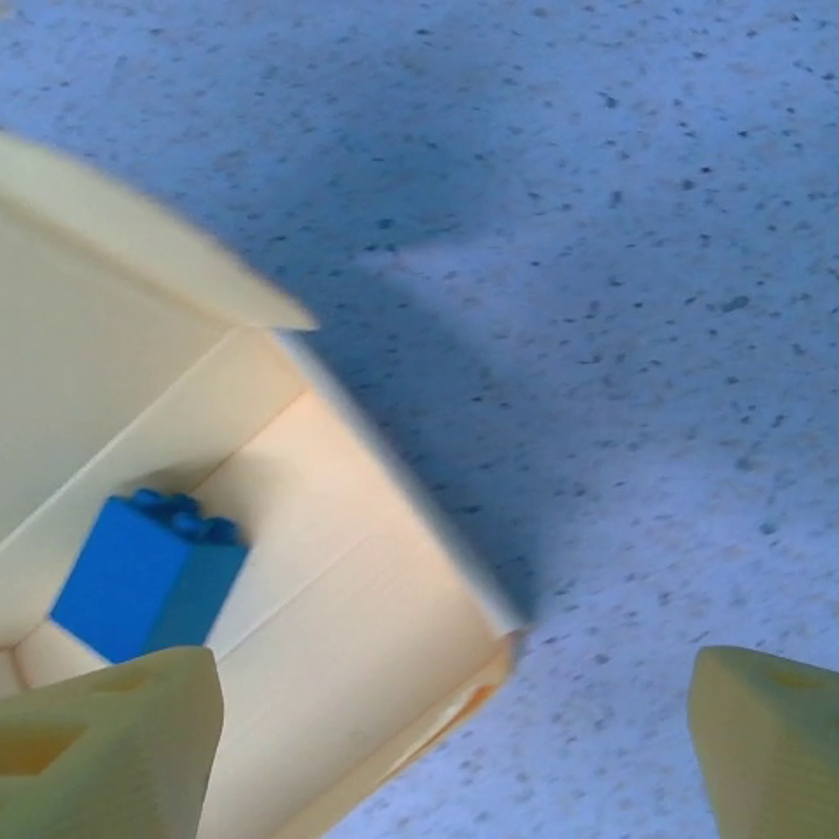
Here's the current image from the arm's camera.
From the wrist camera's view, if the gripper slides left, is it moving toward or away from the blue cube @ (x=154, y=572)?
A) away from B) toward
B
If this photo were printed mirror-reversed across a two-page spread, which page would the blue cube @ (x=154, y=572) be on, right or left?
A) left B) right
B
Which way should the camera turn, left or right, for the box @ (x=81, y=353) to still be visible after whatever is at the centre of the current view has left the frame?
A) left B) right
A
